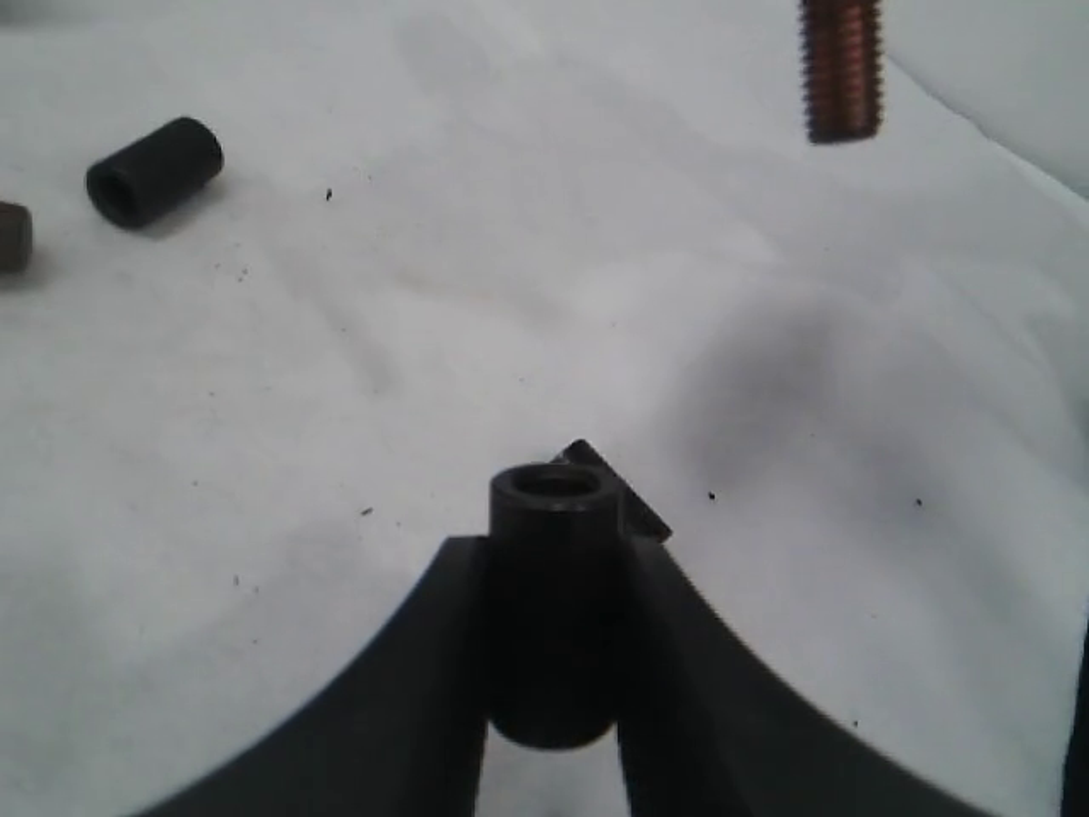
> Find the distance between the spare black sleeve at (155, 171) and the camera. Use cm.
~21.6 centimeters.
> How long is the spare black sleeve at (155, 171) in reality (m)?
~0.037 meters.
